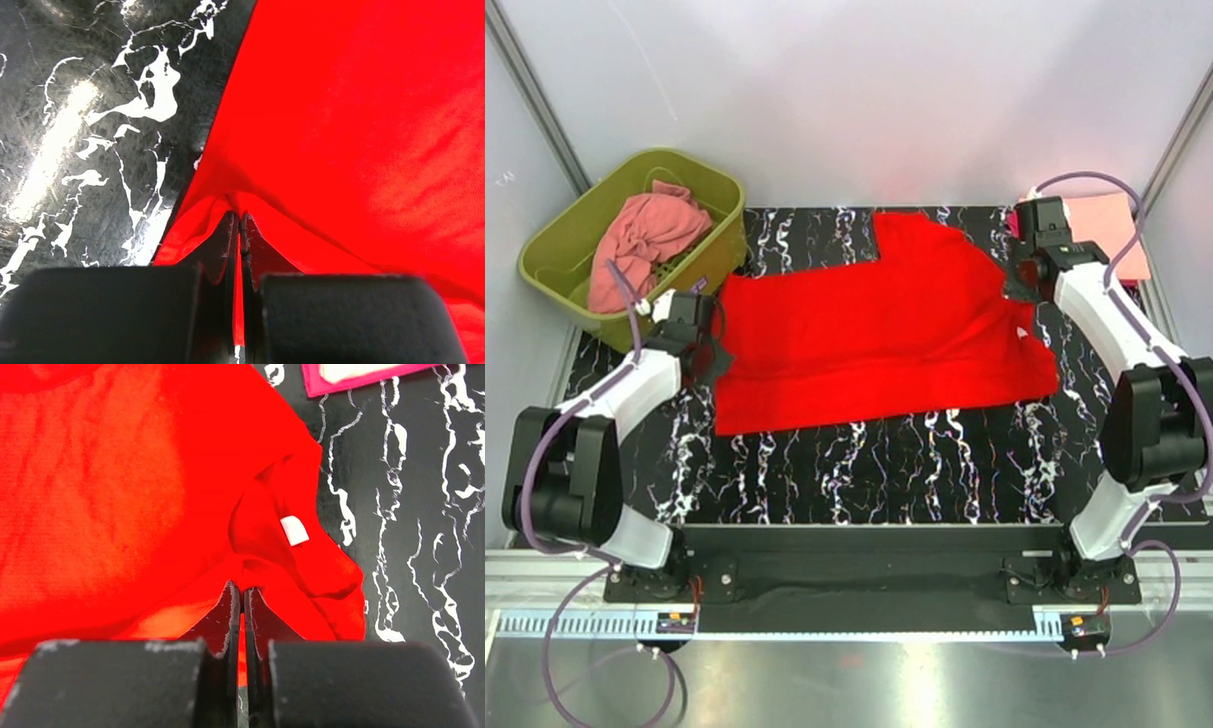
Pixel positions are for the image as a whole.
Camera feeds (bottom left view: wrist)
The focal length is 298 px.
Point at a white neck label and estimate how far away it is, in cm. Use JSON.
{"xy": [294, 531], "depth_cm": 26.3}
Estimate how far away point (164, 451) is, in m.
0.27
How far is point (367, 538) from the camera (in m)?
0.28
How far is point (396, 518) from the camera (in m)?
0.27
